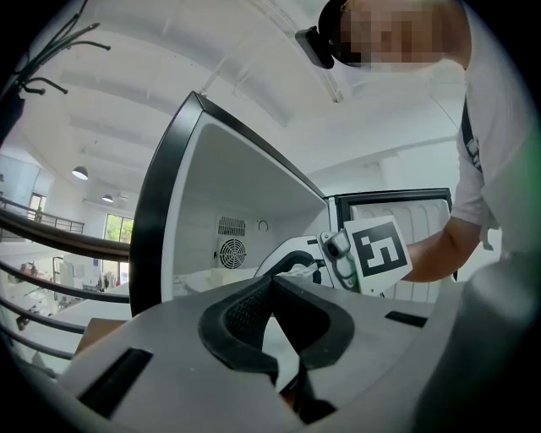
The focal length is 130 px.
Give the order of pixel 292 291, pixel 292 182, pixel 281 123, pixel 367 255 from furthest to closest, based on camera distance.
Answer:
pixel 281 123, pixel 292 182, pixel 367 255, pixel 292 291

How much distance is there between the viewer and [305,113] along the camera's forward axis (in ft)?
7.417

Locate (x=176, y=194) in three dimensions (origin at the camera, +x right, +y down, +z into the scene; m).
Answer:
(-0.070, -0.015, 0.082)

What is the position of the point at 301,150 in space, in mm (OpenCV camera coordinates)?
(591, -1276, 2305)

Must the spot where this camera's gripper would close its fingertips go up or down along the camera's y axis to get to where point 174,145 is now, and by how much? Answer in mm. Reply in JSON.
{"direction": "up", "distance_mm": 109}

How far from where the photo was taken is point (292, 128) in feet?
8.144

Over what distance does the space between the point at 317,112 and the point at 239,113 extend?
164.9 centimetres

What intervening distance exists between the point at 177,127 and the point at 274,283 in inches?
6.20

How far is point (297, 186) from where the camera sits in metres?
0.263

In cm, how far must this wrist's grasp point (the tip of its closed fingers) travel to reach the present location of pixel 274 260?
7.1

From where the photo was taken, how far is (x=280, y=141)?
8.777 ft

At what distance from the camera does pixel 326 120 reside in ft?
6.411

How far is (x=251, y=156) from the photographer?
0.170 meters

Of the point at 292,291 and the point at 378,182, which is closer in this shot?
the point at 292,291

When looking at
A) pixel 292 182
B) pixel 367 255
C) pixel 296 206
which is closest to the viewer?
pixel 367 255

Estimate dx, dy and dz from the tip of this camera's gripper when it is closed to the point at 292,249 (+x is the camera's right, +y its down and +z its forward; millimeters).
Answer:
(24, -3, 71)

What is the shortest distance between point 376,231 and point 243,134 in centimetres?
20.0

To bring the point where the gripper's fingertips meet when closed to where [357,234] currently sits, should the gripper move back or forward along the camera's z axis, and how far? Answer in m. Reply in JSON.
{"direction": "forward", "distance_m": 0.023}

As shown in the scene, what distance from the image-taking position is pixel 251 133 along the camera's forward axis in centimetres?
15.6

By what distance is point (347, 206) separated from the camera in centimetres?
34.7

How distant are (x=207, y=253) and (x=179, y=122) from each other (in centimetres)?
28.0

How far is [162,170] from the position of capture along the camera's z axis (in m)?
0.074

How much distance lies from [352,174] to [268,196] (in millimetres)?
3409

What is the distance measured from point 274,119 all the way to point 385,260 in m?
3.211

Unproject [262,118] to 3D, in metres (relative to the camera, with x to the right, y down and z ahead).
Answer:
(-0.192, -2.165, 2.463)

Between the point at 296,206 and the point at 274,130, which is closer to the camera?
the point at 296,206

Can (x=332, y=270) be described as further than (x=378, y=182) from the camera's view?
No
